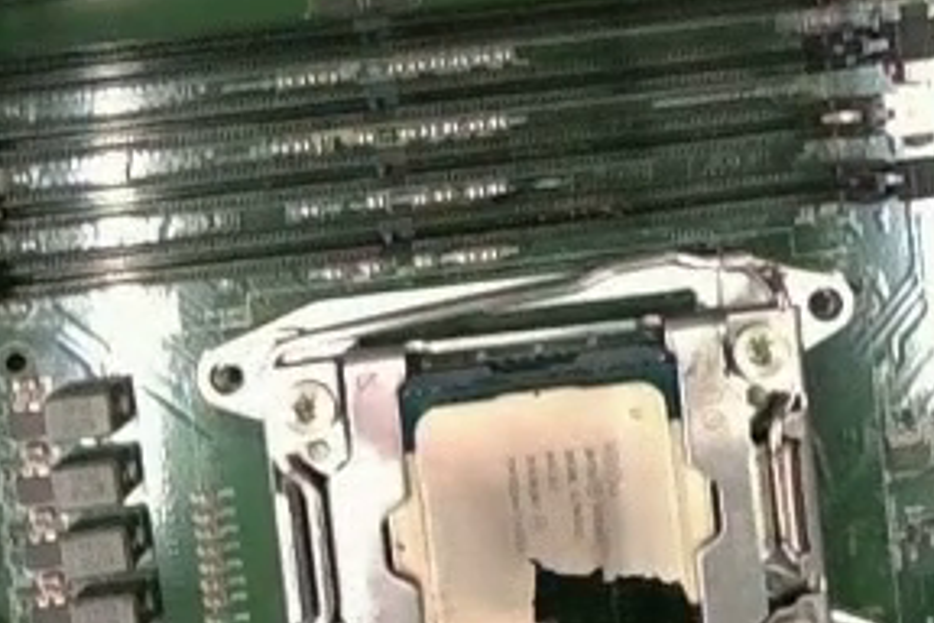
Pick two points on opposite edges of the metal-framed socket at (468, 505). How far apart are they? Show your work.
True span ≈ 8.3 cm
Edges: (279, 525), (811, 471)
Span in the image = sqrt((811 - 279)^2 + (525 - 471)^2) = 535 px
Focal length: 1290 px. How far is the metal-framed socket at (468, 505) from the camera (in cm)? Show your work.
Depth = focal length * true span / span in the image = 1290 * 8.3 / 535 = 20.0 cm
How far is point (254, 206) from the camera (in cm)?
20.1
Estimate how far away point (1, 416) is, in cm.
20.0
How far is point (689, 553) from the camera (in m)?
0.200
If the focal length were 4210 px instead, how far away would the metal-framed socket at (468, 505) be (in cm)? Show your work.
Depth = focal length * true span / span in the image = 4210 * 8.3 / 535 = 65.3 cm
